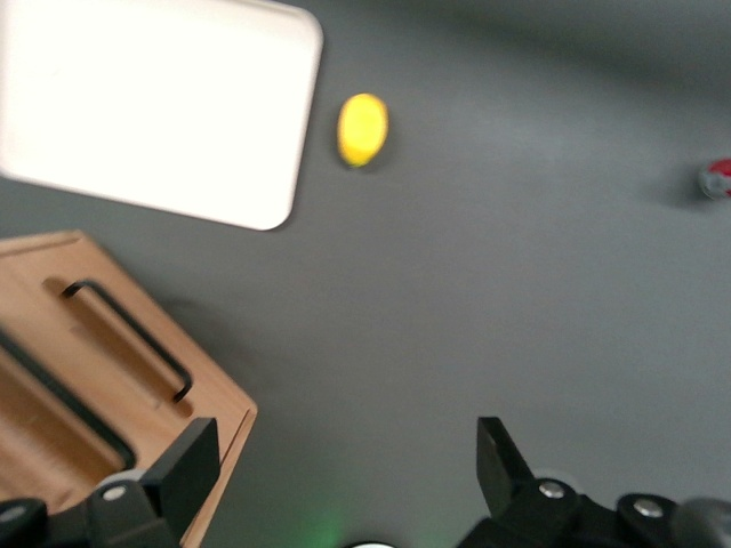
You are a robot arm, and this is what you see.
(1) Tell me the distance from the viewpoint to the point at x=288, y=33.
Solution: Looks like 52.9 cm.
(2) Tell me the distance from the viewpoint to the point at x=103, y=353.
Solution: Looks like 44.7 cm.
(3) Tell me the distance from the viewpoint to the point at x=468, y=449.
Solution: Looks like 66.4 cm.
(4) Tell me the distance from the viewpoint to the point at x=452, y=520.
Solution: Looks like 69.1 cm.
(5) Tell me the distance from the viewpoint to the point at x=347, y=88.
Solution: Looks like 54.8 cm.
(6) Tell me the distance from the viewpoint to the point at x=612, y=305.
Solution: Looks like 62.3 cm.
